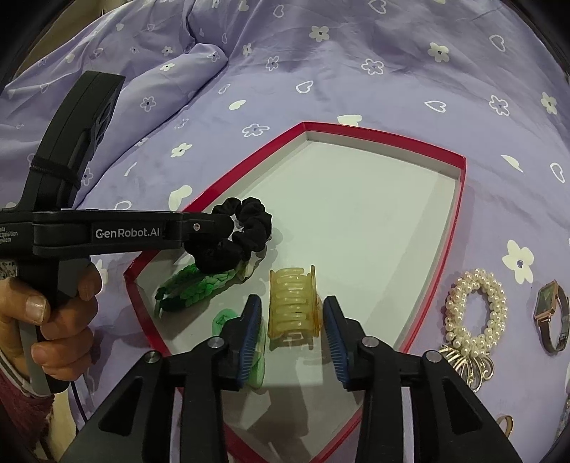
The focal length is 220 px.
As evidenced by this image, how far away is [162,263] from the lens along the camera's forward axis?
7.54 inches

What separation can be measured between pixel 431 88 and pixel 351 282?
364mm

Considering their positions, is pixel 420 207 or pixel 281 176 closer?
pixel 420 207

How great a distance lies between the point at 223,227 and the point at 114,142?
52.2 centimetres

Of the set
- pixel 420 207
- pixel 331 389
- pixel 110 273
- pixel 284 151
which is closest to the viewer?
pixel 331 389

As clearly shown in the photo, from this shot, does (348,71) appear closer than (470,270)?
No

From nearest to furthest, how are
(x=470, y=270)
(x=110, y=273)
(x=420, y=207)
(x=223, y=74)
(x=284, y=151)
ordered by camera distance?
(x=470, y=270) → (x=420, y=207) → (x=110, y=273) → (x=284, y=151) → (x=223, y=74)

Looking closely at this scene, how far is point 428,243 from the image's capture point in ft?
0.473

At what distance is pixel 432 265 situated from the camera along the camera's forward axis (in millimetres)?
132

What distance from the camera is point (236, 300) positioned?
15.4 cm

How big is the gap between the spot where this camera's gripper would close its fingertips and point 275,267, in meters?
0.042

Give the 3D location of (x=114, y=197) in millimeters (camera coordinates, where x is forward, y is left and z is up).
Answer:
(305, 325, 88)

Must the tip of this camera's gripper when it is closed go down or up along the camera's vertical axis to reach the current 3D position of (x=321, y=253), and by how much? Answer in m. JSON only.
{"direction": "up", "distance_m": 0.030}

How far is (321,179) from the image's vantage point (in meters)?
0.218

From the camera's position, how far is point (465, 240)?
13.7 centimetres

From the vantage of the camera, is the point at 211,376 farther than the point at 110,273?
No

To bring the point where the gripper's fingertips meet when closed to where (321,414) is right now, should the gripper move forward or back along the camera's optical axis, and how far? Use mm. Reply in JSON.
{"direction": "back", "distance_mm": 36}

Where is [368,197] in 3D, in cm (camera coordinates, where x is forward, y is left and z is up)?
(18.8, -7.1, 4.3)

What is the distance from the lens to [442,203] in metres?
0.162

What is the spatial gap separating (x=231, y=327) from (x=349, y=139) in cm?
24.6

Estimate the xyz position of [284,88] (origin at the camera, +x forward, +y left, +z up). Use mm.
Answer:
(358, 10, 311)

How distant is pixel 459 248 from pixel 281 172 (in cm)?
19.8

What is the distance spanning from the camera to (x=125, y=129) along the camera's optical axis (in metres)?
0.387

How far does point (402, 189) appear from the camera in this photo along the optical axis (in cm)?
18.3

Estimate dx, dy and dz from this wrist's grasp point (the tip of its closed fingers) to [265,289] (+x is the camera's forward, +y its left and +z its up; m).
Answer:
(0.026, 0.018, 0.005)

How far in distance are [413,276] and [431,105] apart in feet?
0.923

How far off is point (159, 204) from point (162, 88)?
1.429ft
